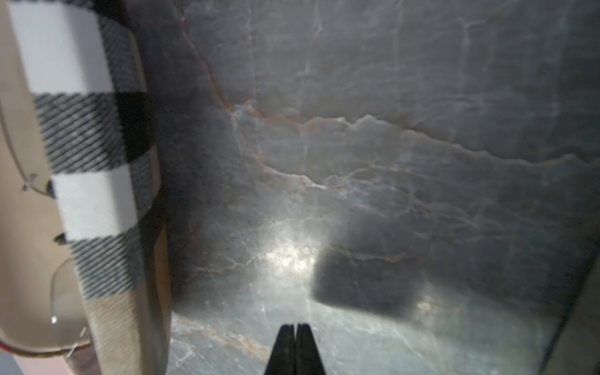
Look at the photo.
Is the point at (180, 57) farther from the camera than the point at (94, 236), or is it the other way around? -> the point at (180, 57)
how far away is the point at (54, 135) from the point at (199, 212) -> 6.2 cm
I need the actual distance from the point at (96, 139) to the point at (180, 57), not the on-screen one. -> 5.0 cm
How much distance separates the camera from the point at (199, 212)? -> 11.7 cm
